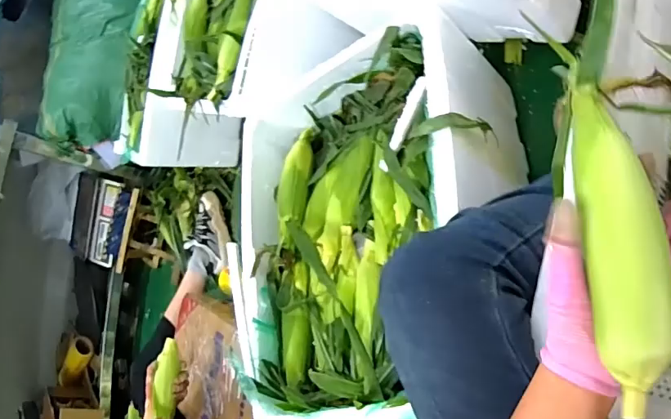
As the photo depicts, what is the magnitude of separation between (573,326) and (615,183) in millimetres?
99

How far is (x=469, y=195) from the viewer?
23.69 inches

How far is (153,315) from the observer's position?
6.564ft

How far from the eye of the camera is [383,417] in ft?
1.96

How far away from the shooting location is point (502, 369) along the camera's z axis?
1.293 feet

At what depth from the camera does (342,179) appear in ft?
2.89

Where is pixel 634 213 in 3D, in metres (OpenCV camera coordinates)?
(0.183, 0.000, 0.271)

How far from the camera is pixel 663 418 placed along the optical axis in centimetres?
33.2

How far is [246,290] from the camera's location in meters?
0.86

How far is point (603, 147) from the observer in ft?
0.98

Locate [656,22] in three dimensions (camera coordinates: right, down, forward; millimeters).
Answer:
(426, -278, 563)

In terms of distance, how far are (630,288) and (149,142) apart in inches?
50.74

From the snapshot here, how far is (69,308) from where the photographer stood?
245.5 cm

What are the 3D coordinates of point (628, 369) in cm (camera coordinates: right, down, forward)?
(17.3, 9.6, 25.3)

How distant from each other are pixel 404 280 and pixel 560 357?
16.8 cm
